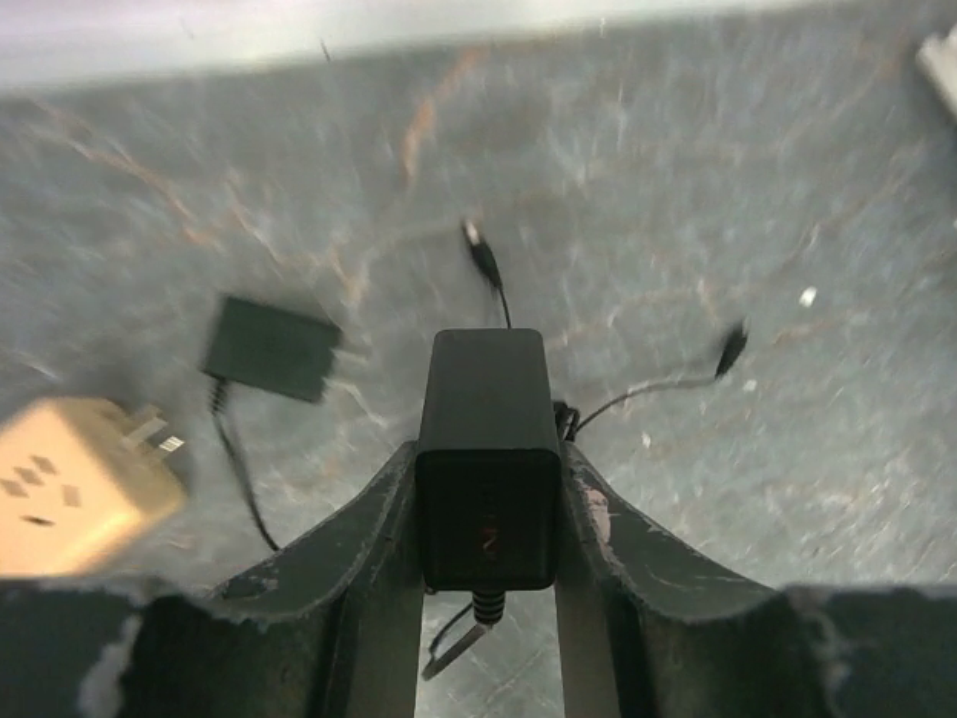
Hand placement for shoving the beige cube socket toward the gripper: left or right side of it, from the camera's view? Return JSON. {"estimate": "left"}
Were the wrist camera rolled upside down about its lens axis, would the black adapter show up to the right or left of the beige cube socket? Return JSON. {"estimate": "left"}
Would a stick that only spans the distance from the camera to the beige cube socket be long enough to touch the black adapter from the camera? Return JSON. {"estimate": "yes"}
If this scene were split into depth-ordered layers for compositing, would the layer for the beige cube socket sit below the layer for the black adapter? Return JSON. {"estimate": "yes"}
